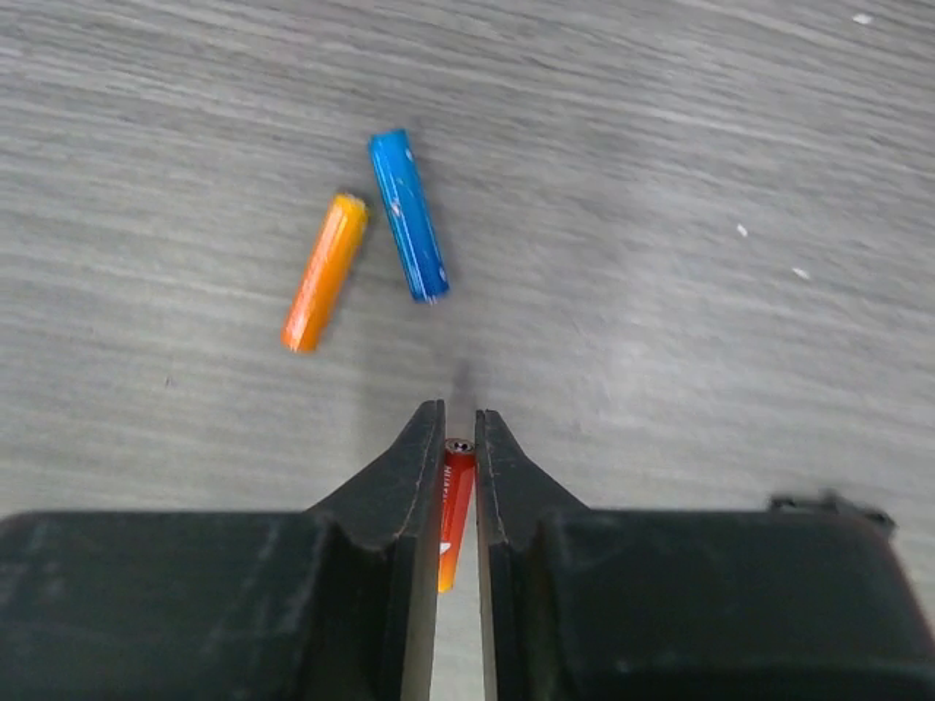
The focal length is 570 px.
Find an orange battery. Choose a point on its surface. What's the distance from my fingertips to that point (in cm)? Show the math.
Where the fingertips would meet: pixel (459, 419), depth: about 14.9 cm
Orange battery: pixel (345, 219), depth: about 14.2 cm
Forward = object depth - fingertip depth = 14.2 - 14.9 = -0.7 cm
Right of the fingertips: about -2.8 cm
Down from the fingertips: about -5.0 cm
Distance = sqrt(forward^2 + right^2 + down^2) = sqrt((-0.7)^2 + (-2.8)^2 + (-5.0)^2) = 5.8 cm
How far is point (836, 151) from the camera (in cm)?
15.0
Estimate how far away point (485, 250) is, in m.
0.15
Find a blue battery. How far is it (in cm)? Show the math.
Position in the image: (390, 154)
Opposite edges: (384, 132), (434, 301)
Size in the image = sqrt((434 - 384)^2 + (301 - 132)^2) = 176 px
Real size: about 4.3 cm
Depth = focal length * real size / size in the image = 570 * 4.3 / 176 = 13.9 cm
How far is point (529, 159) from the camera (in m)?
0.15
